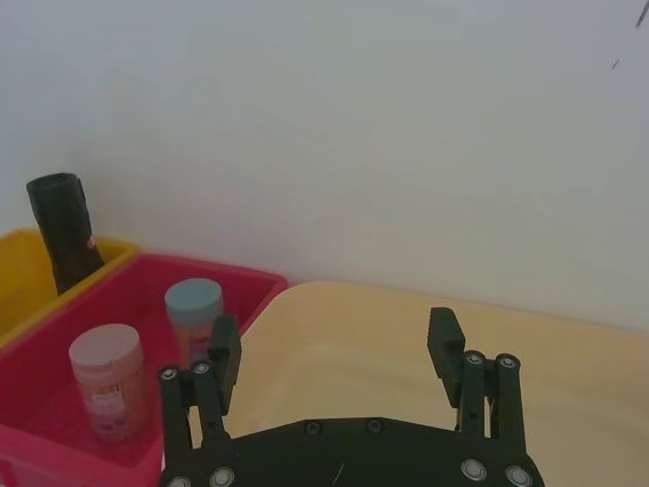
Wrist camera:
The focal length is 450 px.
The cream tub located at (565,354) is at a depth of 379 millimetres.
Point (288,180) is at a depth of 421 millimetres.
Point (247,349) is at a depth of 360 millimetres.
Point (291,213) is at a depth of 436 millimetres.
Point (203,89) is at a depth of 411 millimetres.
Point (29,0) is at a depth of 422 millimetres.
